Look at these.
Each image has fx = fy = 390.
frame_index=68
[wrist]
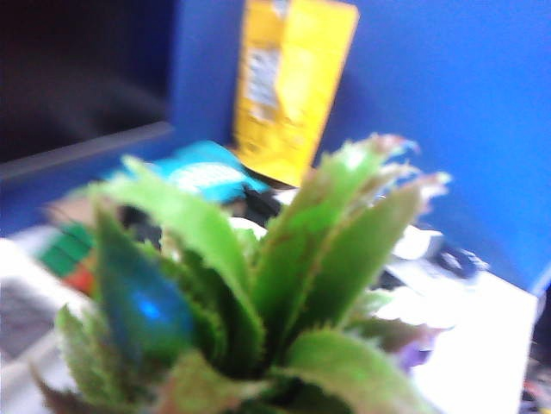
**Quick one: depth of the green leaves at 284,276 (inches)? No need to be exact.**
4

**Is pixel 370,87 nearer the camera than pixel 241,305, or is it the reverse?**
pixel 241,305

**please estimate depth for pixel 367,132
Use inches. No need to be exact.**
26

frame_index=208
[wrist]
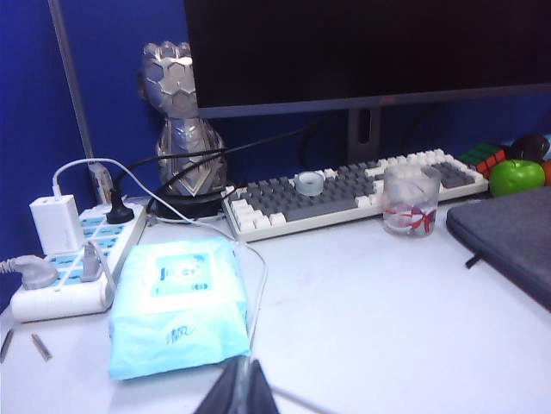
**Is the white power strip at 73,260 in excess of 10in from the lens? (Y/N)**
Y

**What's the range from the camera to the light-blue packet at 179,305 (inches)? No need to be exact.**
14

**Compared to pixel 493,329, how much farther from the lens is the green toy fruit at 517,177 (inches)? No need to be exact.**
10

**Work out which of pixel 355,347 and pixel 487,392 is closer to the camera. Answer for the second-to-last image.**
pixel 355,347

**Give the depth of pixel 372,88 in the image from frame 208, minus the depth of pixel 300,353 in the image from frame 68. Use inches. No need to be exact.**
21

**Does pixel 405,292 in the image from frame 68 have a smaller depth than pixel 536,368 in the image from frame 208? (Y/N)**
N

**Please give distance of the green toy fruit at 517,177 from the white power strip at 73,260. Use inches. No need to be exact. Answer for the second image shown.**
26

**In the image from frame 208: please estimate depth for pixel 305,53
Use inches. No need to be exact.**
23

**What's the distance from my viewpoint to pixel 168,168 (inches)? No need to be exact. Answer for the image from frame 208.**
26

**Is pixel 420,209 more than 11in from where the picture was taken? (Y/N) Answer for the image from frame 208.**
Y

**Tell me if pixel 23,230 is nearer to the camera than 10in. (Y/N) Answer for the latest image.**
N

